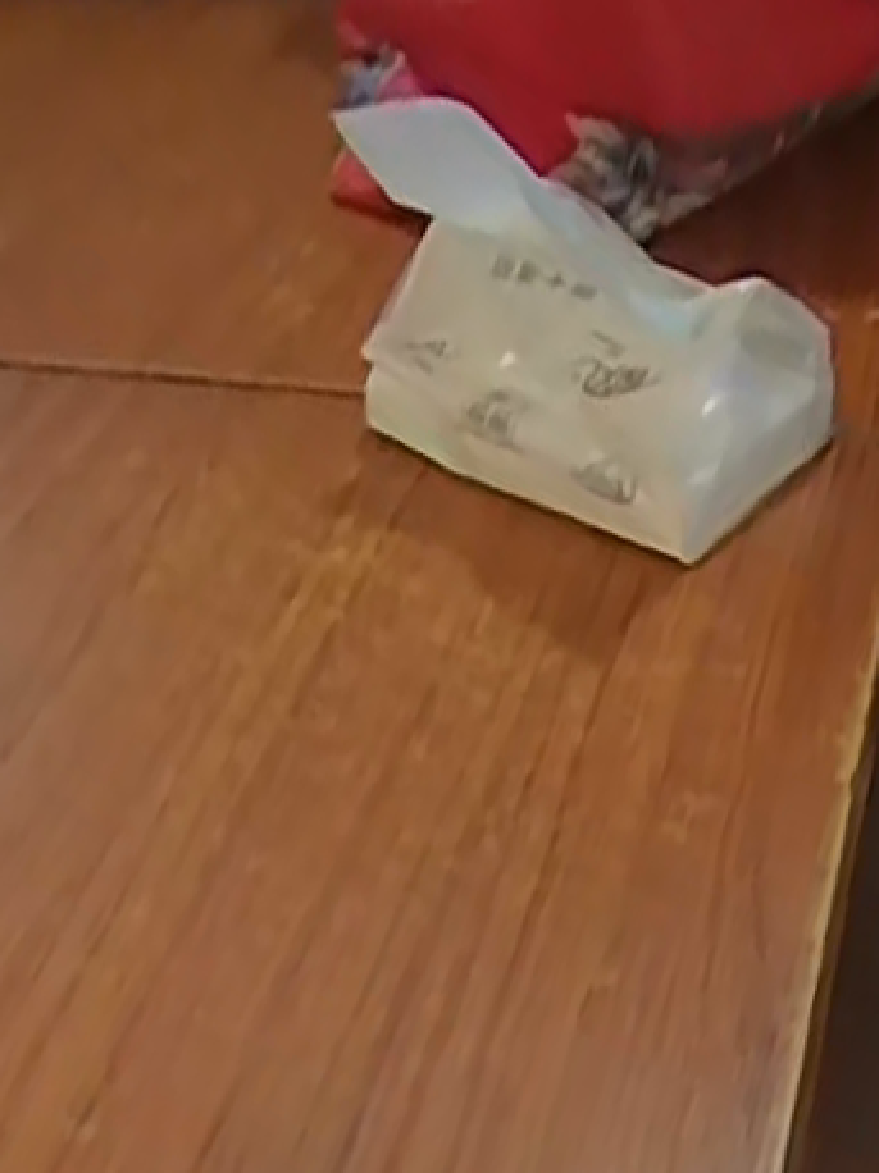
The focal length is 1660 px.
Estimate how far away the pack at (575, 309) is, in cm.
51.0
